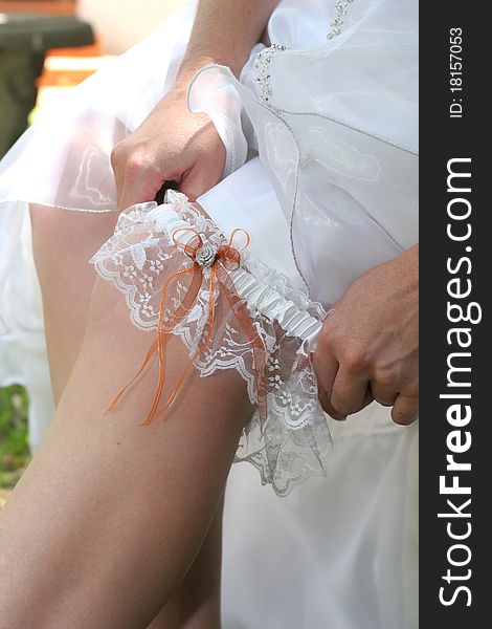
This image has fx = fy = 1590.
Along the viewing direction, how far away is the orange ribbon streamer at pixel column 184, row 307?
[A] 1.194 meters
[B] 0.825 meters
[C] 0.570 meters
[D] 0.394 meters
A
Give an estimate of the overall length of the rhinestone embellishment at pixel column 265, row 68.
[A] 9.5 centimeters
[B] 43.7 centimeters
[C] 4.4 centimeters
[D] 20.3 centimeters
C
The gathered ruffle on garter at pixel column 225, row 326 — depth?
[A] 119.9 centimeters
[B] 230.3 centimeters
A
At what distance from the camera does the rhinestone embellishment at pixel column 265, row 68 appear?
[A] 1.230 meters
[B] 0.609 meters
A
